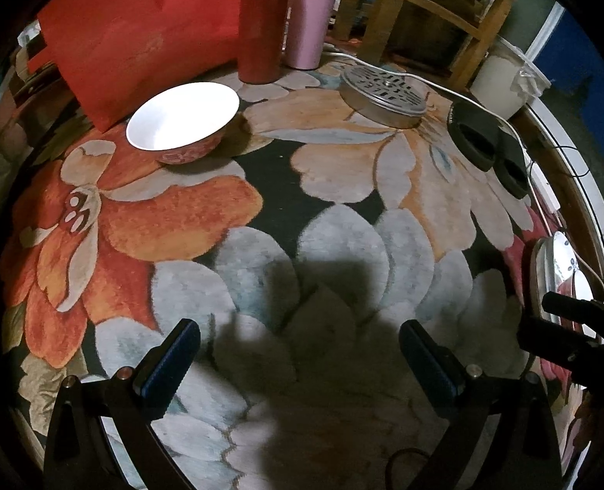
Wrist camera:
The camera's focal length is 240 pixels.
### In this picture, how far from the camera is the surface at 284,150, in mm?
It's about 241 mm away.

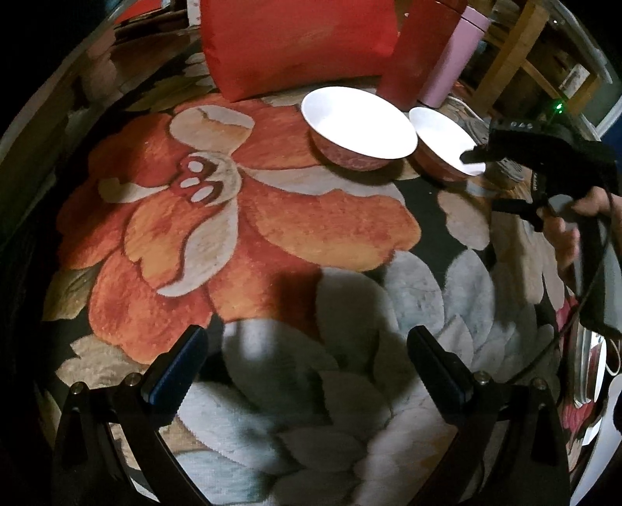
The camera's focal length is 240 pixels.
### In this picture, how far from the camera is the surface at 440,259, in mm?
It's about 211 mm away.

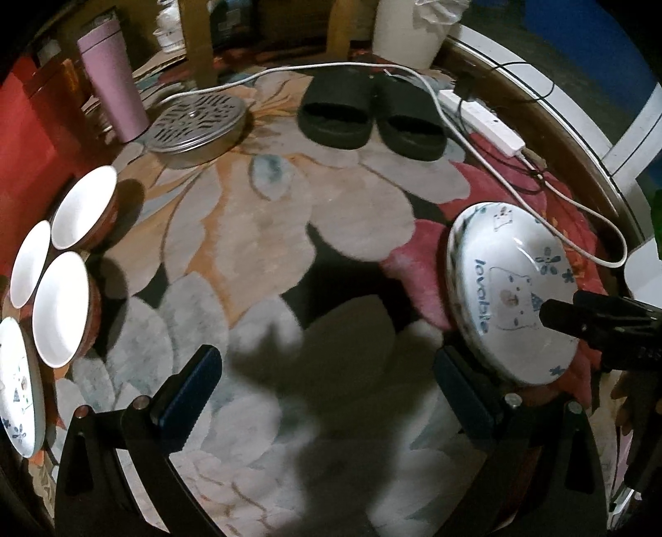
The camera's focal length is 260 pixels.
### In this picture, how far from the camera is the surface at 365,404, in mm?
It's about 180 mm away.

